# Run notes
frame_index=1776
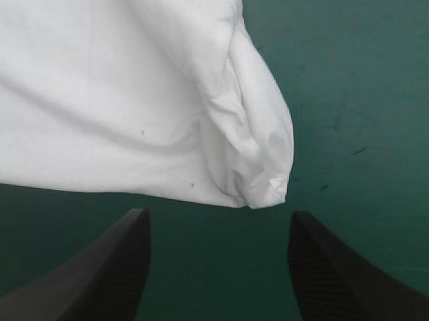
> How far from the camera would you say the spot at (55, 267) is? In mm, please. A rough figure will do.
~260 millimeters
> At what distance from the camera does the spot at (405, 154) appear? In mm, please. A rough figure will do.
~212 millimeters
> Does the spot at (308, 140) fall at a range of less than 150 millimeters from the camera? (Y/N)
N
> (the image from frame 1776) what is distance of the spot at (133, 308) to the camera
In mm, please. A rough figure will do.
~106 millimeters
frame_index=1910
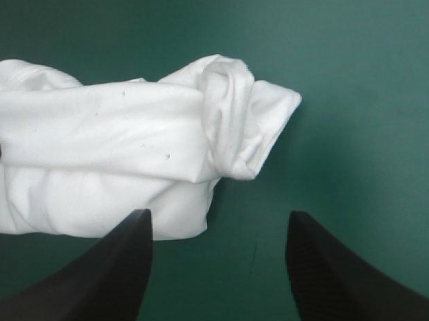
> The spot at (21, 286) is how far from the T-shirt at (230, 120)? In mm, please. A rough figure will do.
~271 millimeters
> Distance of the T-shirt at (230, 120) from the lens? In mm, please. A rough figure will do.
~163 millimeters
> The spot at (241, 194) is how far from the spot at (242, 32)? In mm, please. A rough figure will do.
~116 millimeters
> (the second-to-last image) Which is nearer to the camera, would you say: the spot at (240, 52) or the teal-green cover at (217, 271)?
the spot at (240, 52)
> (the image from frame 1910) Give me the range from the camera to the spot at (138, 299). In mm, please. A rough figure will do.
~109 millimeters
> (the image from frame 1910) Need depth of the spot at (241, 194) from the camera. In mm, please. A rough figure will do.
~246 millimeters
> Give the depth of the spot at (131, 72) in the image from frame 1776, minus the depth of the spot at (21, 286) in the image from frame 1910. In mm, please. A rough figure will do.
-95 millimeters
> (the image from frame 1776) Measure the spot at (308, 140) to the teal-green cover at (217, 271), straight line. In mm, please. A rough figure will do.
~112 millimeters
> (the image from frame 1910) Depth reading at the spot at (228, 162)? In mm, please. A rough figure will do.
~167 millimeters
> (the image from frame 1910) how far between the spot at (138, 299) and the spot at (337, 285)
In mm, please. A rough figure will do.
~61 millimeters
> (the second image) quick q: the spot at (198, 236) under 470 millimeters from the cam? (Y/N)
Y
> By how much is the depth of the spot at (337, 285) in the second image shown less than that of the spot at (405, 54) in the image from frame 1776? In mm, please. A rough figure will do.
121 millimeters
